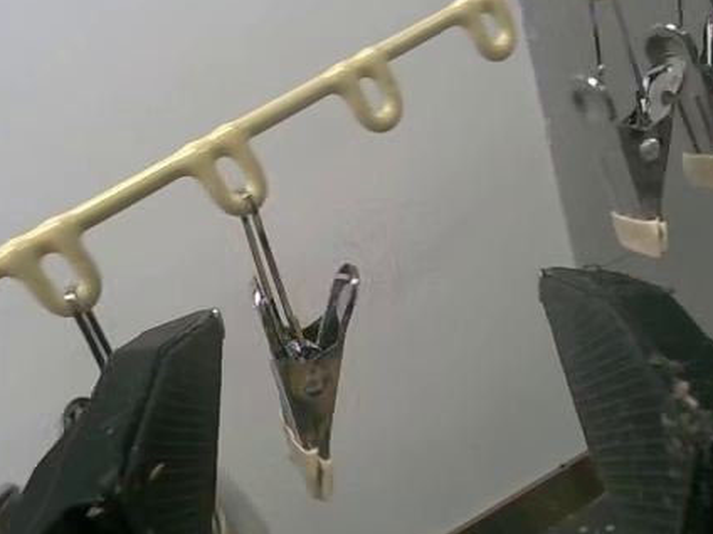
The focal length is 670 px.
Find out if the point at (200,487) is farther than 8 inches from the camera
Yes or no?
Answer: No.
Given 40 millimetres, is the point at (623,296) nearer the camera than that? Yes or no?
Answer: No.
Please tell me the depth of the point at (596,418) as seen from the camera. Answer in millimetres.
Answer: About 90 millimetres.
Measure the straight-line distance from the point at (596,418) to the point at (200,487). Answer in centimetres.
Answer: About 5.3 centimetres.
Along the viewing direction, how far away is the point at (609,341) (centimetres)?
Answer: About 8.2 centimetres.
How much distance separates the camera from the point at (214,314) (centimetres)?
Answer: About 10.2 centimetres.
